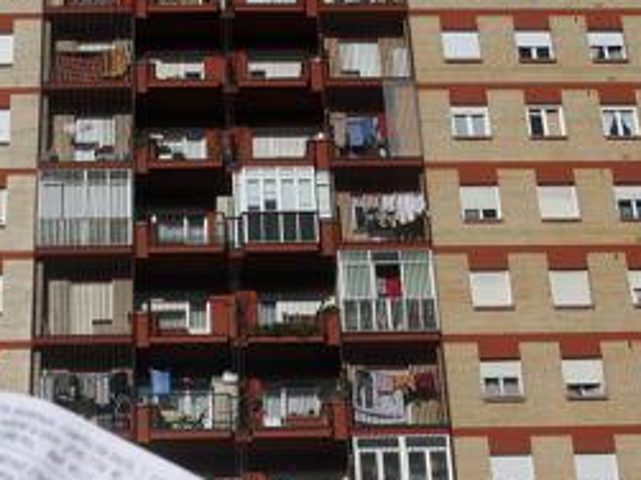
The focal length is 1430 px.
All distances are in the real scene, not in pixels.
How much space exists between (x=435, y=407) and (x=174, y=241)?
7.60 m

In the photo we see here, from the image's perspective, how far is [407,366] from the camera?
3394cm

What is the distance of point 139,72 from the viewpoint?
121ft

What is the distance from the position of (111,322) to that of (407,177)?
8.34 metres

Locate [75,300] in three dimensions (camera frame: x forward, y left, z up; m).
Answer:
(33.93, 5.85, -1.43)

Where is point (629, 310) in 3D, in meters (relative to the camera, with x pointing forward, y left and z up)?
(34.56, -7.33, -1.68)

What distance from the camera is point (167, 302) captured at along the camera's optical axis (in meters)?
35.0

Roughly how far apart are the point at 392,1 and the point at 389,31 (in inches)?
32.1

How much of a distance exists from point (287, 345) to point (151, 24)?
33.2ft

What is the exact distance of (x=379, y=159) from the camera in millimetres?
35872

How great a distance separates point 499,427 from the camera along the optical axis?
32792 millimetres

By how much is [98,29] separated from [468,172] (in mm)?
10361

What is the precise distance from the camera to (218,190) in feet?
119

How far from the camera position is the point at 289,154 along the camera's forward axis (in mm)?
37469

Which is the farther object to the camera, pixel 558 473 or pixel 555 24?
pixel 555 24

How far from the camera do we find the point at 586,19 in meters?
38.7

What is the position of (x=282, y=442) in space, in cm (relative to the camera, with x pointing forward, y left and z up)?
(3251, 87, -462)

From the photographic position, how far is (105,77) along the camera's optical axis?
120 feet

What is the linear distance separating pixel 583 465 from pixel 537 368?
2.47 metres
